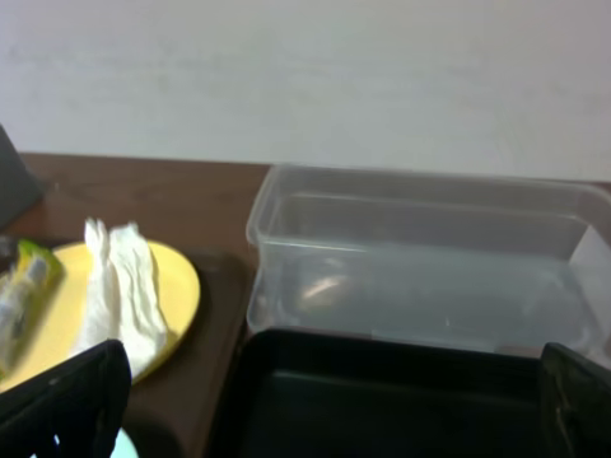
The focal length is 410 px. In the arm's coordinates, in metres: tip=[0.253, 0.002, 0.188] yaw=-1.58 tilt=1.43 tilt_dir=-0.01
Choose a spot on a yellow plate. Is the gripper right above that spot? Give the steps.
Yellow plate: at (46, 349)
Going straight down, the gripper lands: below the picture
Gap right in the picture ≈ -0.224 m
Gap up in the picture ≈ 0.160 m
Picture right, in the arm's axes = (cos(yaw), sin(yaw)) = (cos(-1.58), sin(-1.58)) = (-0.009, -1.000)
Picture up, in the arm's axes = (-sin(yaw), cos(yaw)) = (1.000, -0.009)
Move = gap right * picture right + gap up * picture up = -0.224 * (-0.009, -1.000) + 0.160 * (1.000, -0.009) = (0.162, 0.223) m
Goal = tip + move = (0.253, 0.002) + (0.162, 0.223) = (0.415, 0.225) m
Distance to move = sqrt(0.162^2 + 0.223^2) = 0.276 m
Lined up (within 0.02 m)? 0.276 >= 0.02, so no
